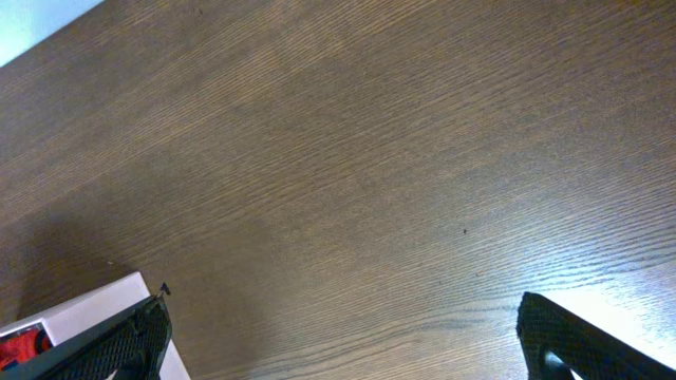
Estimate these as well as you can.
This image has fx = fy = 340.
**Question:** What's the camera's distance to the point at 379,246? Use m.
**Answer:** 0.321 metres

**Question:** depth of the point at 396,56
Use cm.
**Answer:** 30.0 centimetres

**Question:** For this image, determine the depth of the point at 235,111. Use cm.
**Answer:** 33.0 centimetres

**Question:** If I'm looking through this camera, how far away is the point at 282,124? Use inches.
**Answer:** 12.7 inches

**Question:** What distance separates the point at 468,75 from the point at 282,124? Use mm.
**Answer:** 171 millimetres

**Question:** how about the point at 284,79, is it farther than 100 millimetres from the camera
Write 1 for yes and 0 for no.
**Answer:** 1

